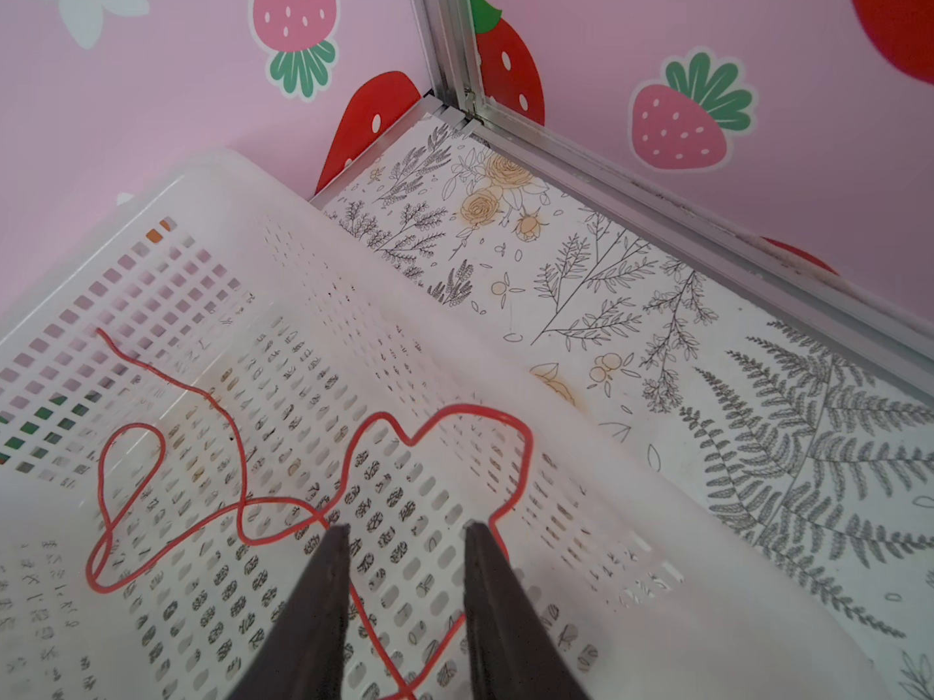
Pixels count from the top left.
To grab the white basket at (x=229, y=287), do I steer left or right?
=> left
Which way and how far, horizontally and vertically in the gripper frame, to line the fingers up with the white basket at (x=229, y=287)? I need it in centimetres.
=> 11.7 to the left, then 3.9 down
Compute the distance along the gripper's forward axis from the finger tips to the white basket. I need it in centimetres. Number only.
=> 20.9
